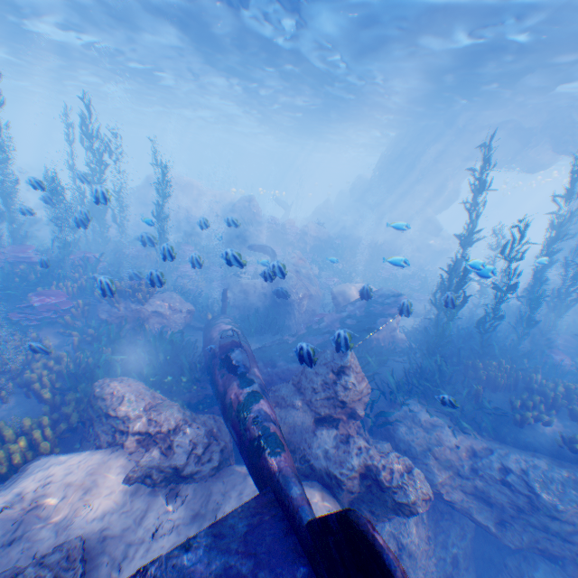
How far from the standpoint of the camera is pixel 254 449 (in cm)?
452

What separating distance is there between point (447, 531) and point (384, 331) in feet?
20.4

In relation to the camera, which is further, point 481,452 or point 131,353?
point 131,353

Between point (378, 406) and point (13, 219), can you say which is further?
point (13, 219)

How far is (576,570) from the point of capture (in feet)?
21.8

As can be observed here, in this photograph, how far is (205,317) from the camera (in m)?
12.6

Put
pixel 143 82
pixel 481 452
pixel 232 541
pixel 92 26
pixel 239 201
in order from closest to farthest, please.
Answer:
pixel 232 541 < pixel 481 452 < pixel 92 26 < pixel 239 201 < pixel 143 82

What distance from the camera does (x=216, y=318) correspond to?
10359mm

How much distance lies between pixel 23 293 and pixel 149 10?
1409 centimetres

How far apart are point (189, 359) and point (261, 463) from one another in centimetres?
535

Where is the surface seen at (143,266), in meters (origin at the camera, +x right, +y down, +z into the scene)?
(-8.49, -1.29, 16.83)

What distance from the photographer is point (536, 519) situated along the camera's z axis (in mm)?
6539

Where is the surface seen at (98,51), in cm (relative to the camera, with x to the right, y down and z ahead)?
(-1298, -1625, 1973)

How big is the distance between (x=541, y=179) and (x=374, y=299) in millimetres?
59436

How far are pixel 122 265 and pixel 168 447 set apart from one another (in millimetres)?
12648

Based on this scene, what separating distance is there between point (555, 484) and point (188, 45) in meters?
24.6

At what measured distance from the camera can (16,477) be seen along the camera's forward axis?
4.92 m

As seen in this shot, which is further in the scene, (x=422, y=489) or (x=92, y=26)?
(x=92, y=26)

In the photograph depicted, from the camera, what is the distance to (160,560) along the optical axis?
3047mm

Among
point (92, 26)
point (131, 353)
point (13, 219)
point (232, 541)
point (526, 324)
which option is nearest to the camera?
point (232, 541)

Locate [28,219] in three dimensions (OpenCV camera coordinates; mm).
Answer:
(-18116, -4804, 20094)

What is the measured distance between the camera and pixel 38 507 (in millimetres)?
4473

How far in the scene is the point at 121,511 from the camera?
183 inches
